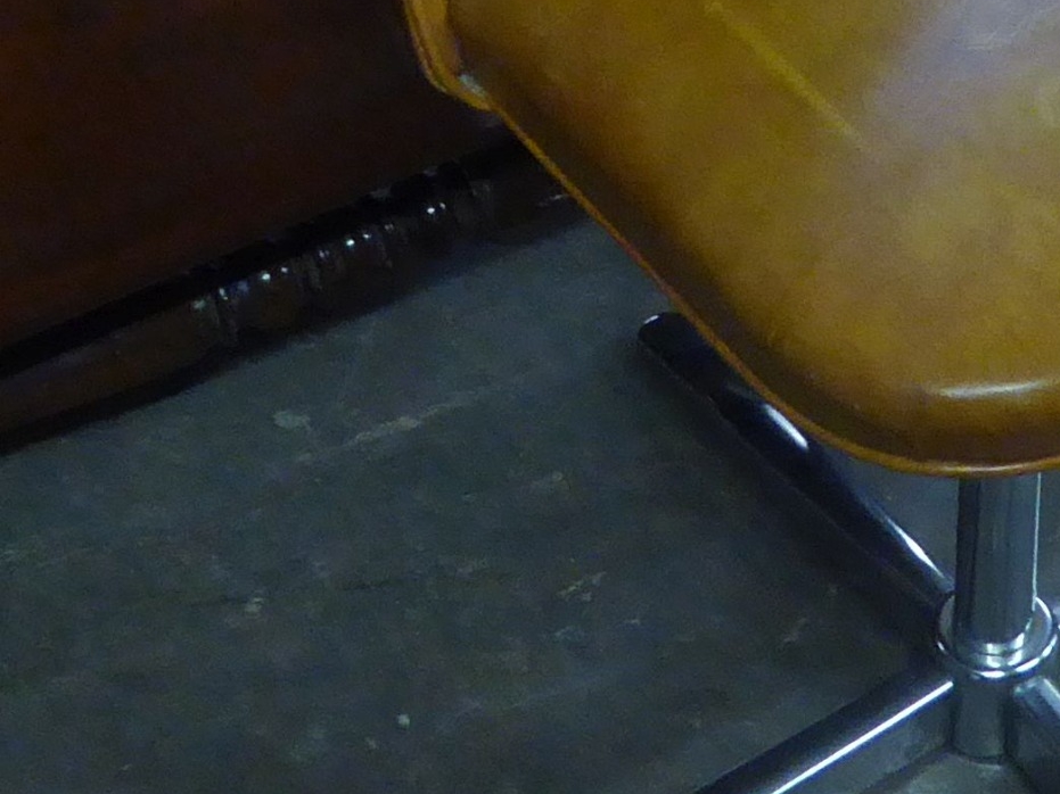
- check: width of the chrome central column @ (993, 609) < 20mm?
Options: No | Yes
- No
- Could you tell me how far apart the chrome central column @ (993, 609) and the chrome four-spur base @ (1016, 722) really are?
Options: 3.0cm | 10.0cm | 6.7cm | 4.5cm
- 6.7cm
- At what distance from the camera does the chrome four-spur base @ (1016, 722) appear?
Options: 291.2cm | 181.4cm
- 181.4cm
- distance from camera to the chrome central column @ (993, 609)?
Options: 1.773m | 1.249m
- 1.773m
